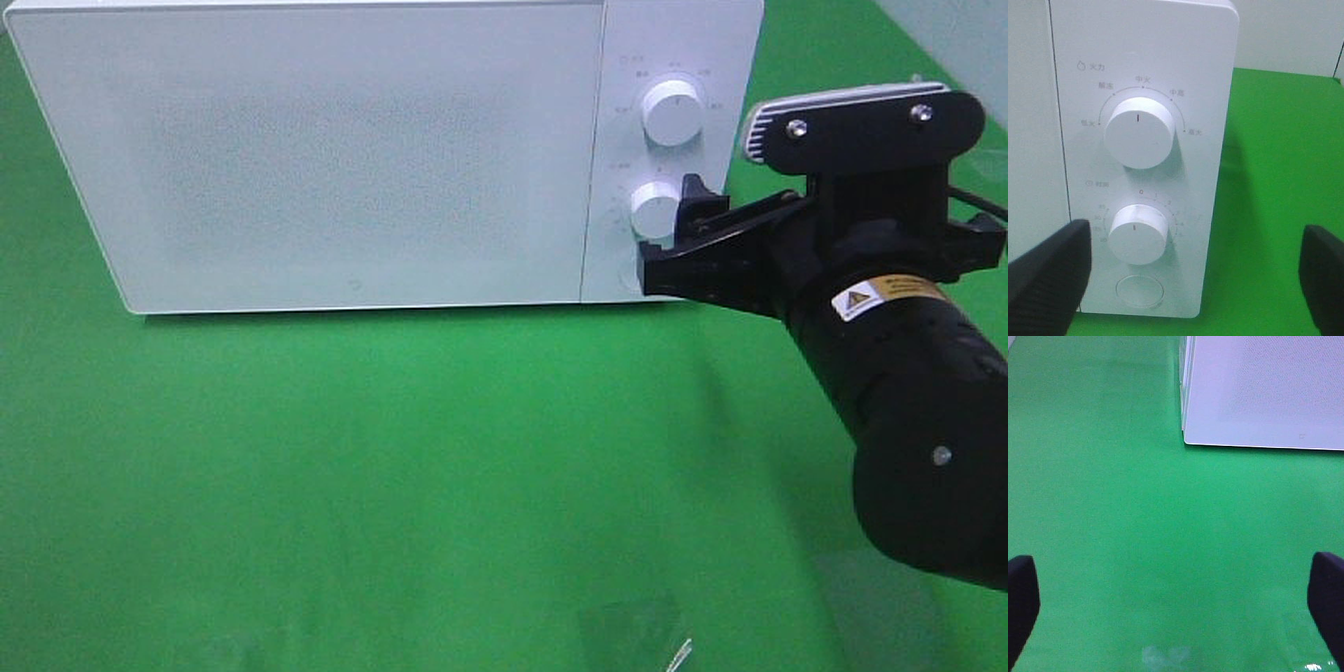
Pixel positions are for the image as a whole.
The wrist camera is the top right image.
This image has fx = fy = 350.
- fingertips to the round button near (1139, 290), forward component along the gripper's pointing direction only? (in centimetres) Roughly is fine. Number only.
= 10
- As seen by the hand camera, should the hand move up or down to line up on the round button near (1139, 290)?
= down
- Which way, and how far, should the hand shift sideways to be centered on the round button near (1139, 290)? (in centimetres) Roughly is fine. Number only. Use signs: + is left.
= 4
